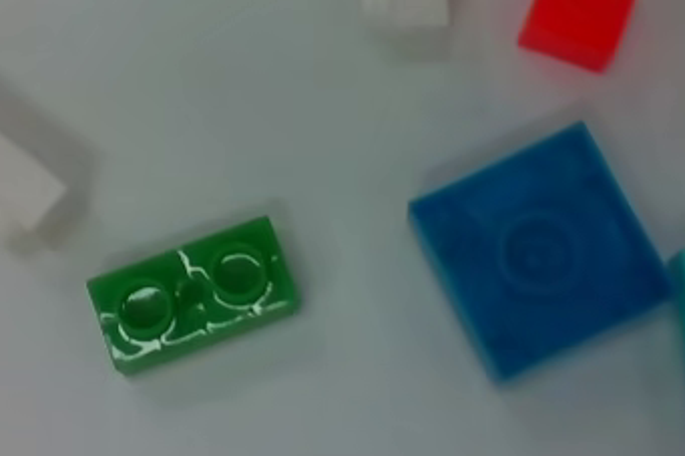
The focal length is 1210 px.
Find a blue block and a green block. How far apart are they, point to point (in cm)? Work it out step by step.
Blue block: pixel (541, 252), depth: about 19.4 cm
Green block: pixel (183, 300), depth: about 19.2 cm
Offset in the image plane: about 5.7 cm
Depth offset = 19.4 - 19.2 = 0.2 cm
Straight-line distance = sqrt(offset in the image plane^2 + depth offset^2) = sqrt(5.7^2 + 0.2^2) = 5.7 cm
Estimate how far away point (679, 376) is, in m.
0.199
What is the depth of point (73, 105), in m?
0.211
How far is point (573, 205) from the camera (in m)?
0.196
